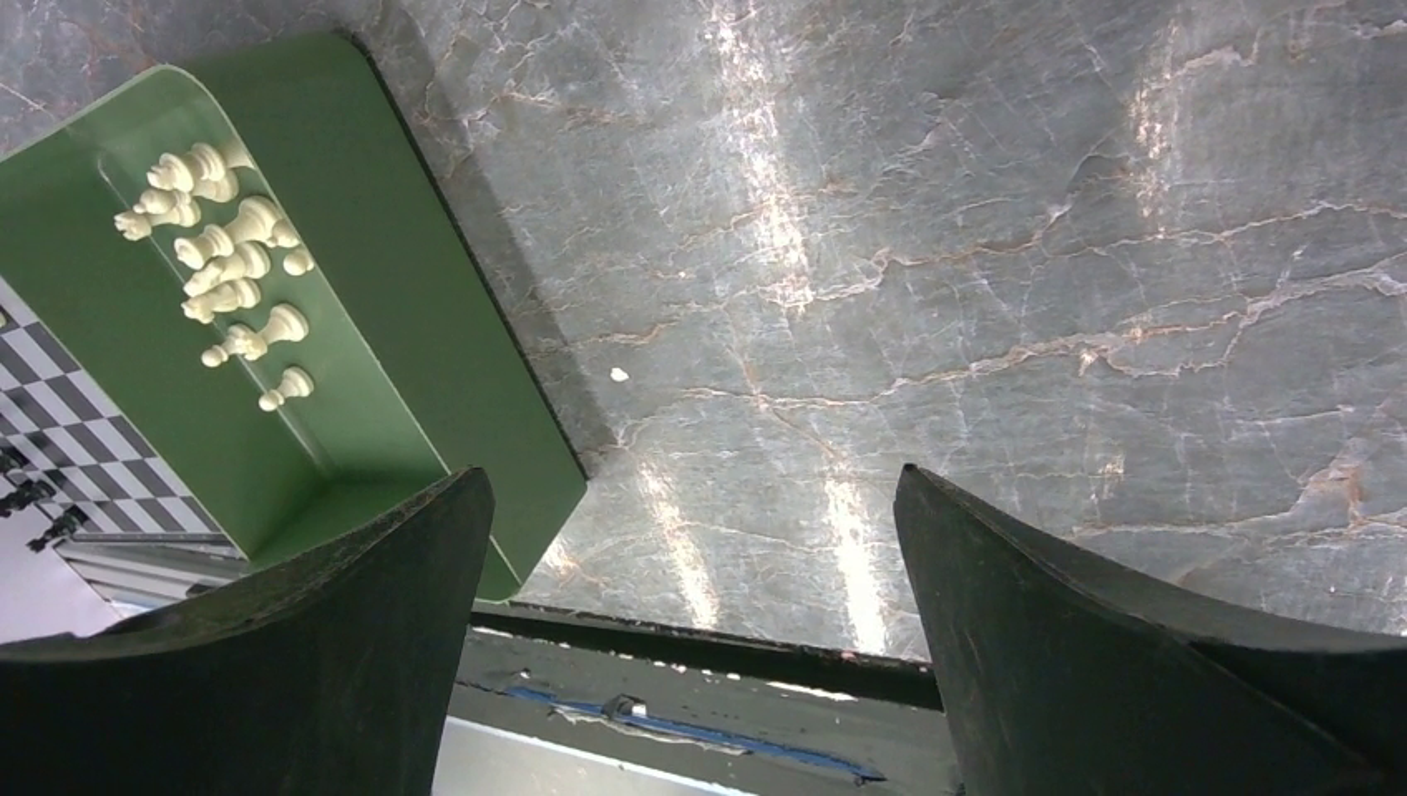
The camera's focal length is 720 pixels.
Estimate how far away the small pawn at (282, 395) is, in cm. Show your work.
Physical size ~ 2.7 cm
Edge pixels: (268, 410), (305, 373)
Size in the image = sqrt((305 - 268)**2 + (410 - 373)**2) = 52 px
Distance = focal length * physical size / size in the image = 720 * 2.7 / 52 = 37.4 cm
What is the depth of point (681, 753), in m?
0.433
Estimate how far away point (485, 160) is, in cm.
23.9
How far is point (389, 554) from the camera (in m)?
0.098
